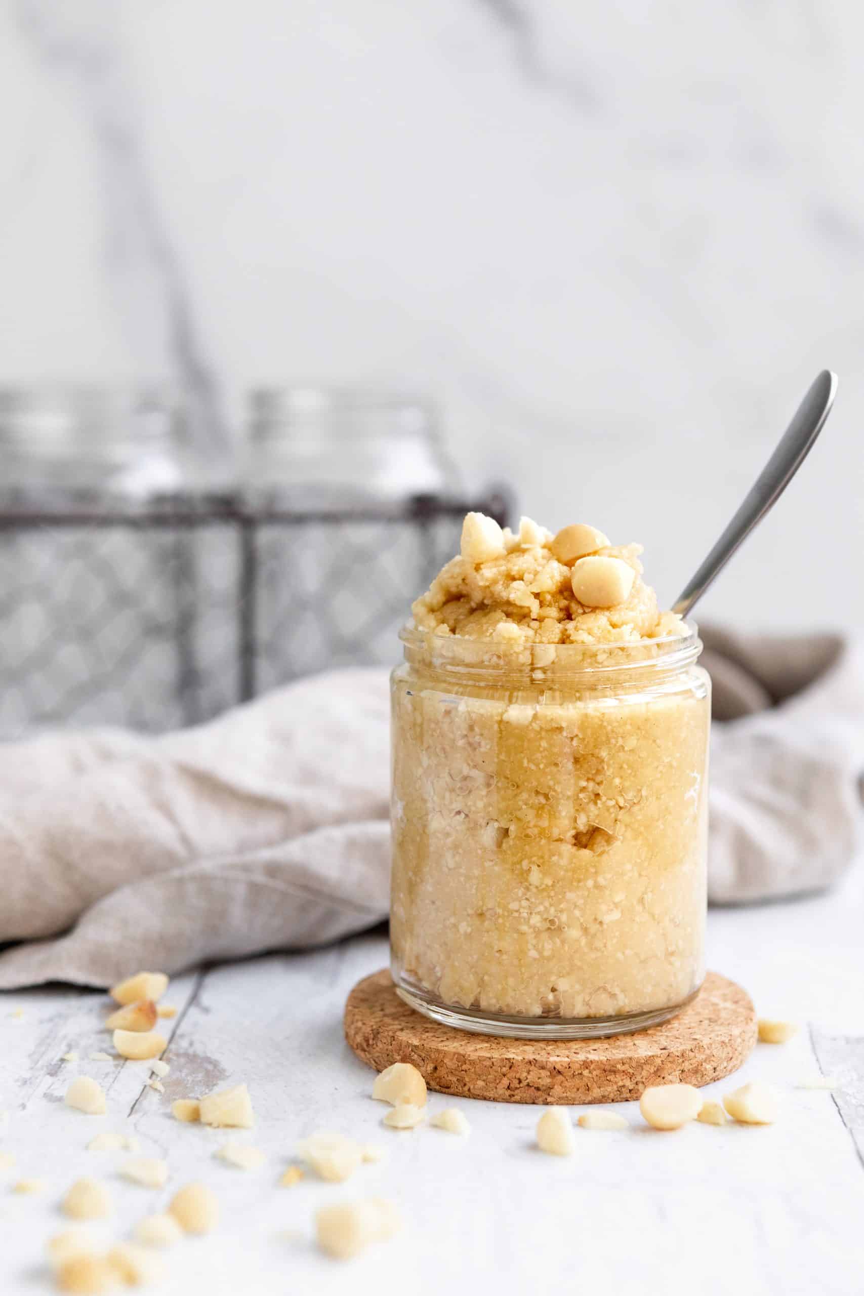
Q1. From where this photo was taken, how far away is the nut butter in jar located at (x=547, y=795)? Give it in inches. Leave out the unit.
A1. 19.5

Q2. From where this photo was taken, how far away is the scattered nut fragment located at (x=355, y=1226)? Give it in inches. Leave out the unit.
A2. 17.0

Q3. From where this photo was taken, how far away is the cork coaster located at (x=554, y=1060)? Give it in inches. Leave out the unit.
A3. 19.5

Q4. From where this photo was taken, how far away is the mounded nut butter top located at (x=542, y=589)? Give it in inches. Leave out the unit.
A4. 19.8

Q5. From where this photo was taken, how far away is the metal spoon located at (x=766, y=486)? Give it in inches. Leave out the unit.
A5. 20.6

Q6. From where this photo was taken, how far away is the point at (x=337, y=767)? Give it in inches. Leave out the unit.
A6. 25.6

